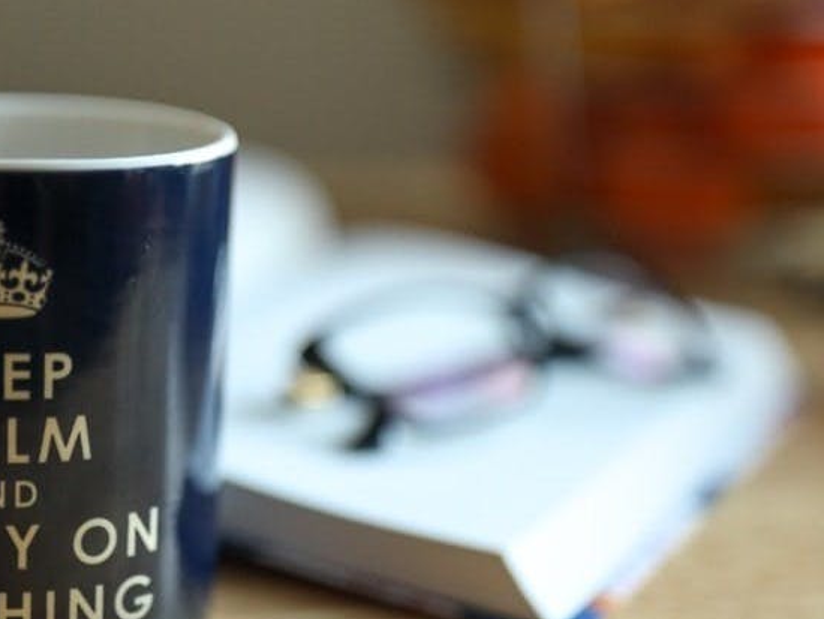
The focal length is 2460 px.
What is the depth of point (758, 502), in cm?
59.4
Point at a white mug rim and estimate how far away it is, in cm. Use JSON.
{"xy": [33, 105], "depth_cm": 50.8}
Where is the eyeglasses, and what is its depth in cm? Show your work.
Location: (495, 342)
Edges: (291, 381), (698, 309)
Span in pixels = sqrt((698 - 291)^2 + (381 - 309)^2) = 413 px
Physical span: about 11.0 cm
Distance from the camera = focal length * physical span / span in pixels = 2460 * 11.0 / 413 = 65.5 cm
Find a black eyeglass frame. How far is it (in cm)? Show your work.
Location: (519, 346)
Edges: (294, 379), (689, 299)
Span in pixels = sqrt((689 - 294)^2 + (379 - 299)^2) = 403 px
Physical span: about 10.7 cm
Distance from the camera = focal length * physical span / span in pixels = 2460 * 10.7 / 403 = 65.3 cm
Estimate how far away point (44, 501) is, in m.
0.452
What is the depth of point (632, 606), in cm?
52.4
